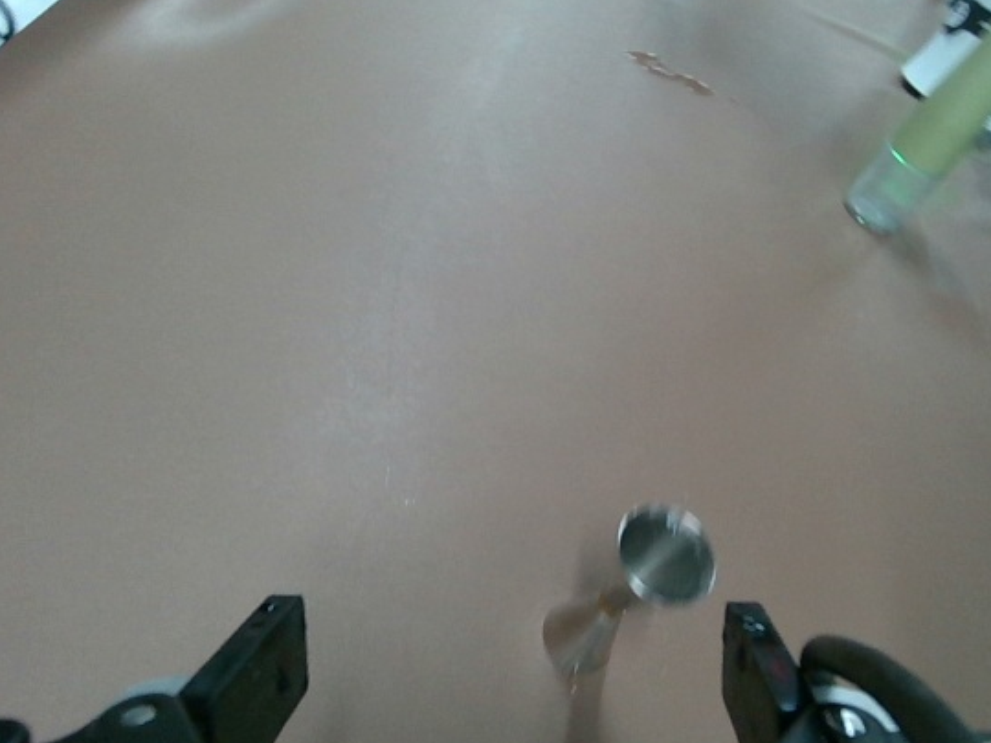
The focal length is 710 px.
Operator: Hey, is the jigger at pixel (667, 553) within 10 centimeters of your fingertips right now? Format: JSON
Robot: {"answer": false}
